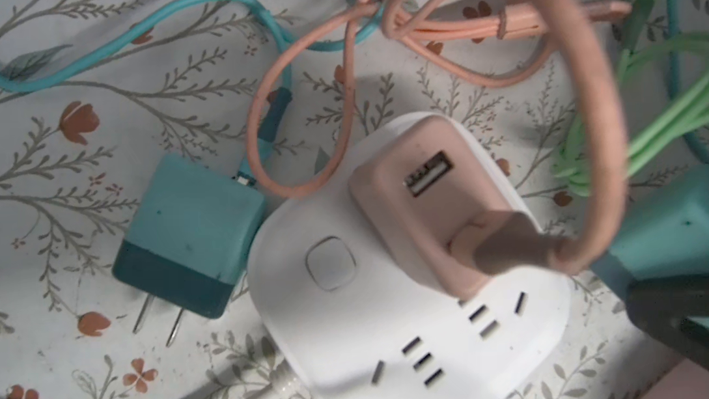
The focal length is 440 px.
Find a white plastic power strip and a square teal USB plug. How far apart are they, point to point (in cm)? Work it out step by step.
White plastic power strip: pixel (405, 360), depth ≈ 15.0 cm
Square teal USB plug: pixel (197, 219), depth ≈ 15.2 cm
Gap across the image ≈ 8.5 cm
Depth gap = 15.2 − 15.0 = 0.2 cm
Distance = √(gap across the image² + depth gap²) = √(8.5² + 0.2²) = 8.5 cm
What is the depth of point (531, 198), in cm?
19.0
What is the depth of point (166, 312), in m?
0.174
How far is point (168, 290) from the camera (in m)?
0.149
